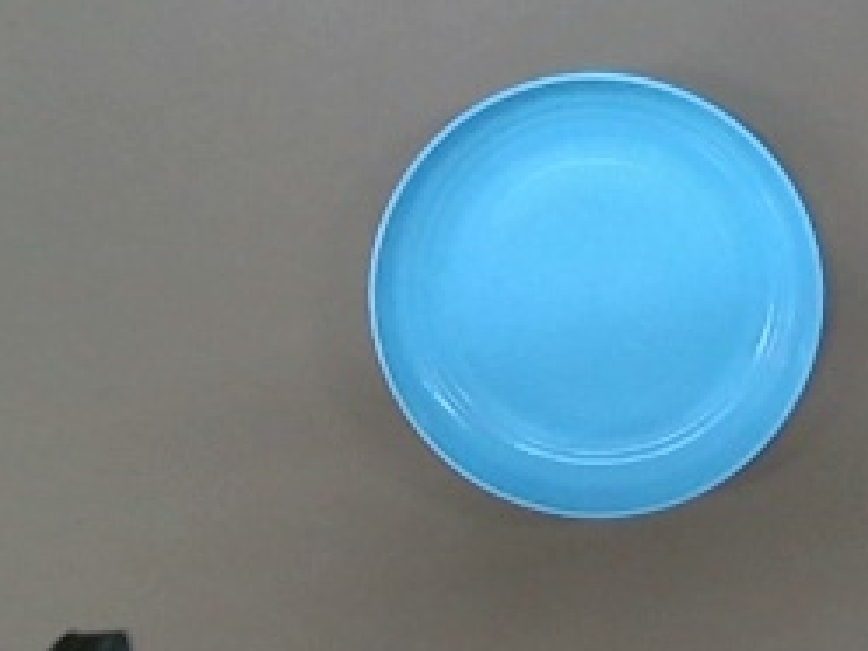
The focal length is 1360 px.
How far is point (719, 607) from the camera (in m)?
0.628
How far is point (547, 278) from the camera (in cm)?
60.8
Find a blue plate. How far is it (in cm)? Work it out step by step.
Position in the image: (593, 257)
Endpoints: (372, 295), (820, 295)
Size in pixels = 820 - 372 = 448 px
True size ≈ 19.5 cm
Depth = focal length × true size / size in pixels = 1360 × 19.5 / 448 = 59.2 cm
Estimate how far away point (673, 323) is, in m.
0.608
